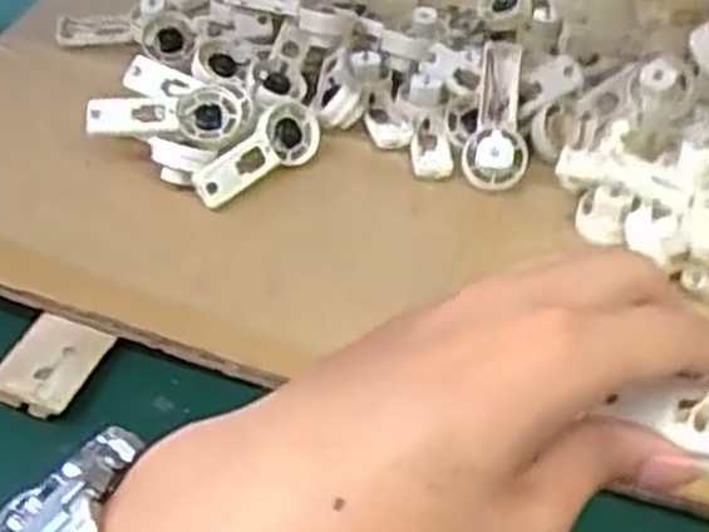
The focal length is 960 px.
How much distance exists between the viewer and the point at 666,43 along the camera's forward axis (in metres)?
0.64

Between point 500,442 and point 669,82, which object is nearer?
point 500,442

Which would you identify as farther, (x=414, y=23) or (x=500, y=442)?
(x=414, y=23)

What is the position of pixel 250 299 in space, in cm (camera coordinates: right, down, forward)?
(-5.8, 1.9, 53.8)

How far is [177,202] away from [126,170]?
0.04m

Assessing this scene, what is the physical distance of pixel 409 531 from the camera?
9.44 inches

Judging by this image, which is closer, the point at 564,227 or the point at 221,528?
the point at 221,528

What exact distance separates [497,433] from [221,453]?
0.07 meters

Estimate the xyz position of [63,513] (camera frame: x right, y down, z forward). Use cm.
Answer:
(-7.6, 6.5, 25.0)

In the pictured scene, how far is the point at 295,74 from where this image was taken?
659 mm

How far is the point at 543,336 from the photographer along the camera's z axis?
9.52 inches

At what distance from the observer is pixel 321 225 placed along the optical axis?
22.93 inches

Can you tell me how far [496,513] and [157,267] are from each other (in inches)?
13.31

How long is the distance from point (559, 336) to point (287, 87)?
43.9 centimetres

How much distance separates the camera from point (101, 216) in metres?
0.57

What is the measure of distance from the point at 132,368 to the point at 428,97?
275mm

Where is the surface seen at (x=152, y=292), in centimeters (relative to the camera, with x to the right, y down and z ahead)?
(-11.2, 1.5, 53.1)

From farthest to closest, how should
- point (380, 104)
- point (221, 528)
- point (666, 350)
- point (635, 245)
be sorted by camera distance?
1. point (380, 104)
2. point (635, 245)
3. point (666, 350)
4. point (221, 528)

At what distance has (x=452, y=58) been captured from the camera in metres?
0.68

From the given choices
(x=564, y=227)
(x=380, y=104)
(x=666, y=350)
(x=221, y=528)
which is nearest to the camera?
(x=221, y=528)

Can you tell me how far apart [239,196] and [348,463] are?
369 mm

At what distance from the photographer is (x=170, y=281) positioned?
53.9cm

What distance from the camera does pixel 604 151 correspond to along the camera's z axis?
566 millimetres
